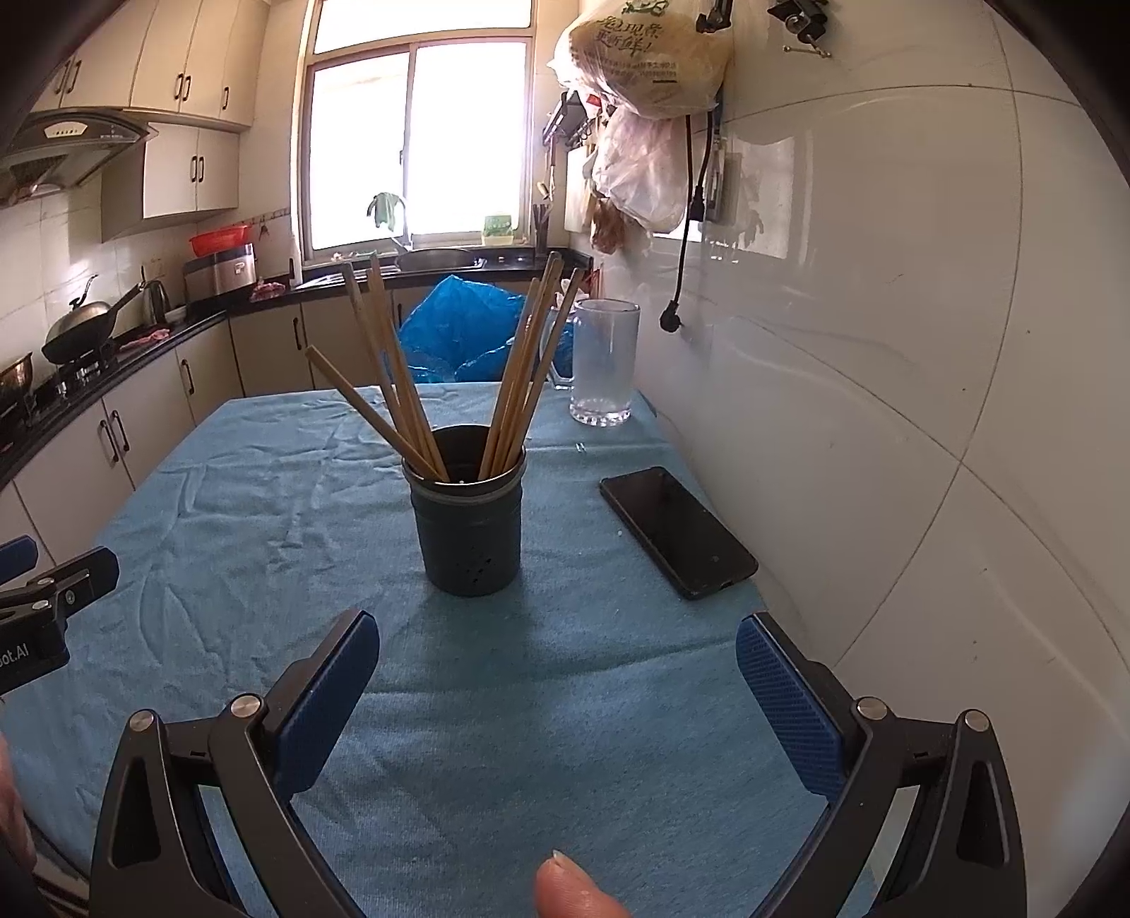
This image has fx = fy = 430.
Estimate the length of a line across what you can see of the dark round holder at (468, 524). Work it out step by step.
Physical size ≈ 12.3 cm
Opposite edges: (463, 425), (463, 596)
Apparent size = 596 - 425 = 171 px
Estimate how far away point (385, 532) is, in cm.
35.4
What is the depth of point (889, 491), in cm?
28.8
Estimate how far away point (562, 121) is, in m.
1.103
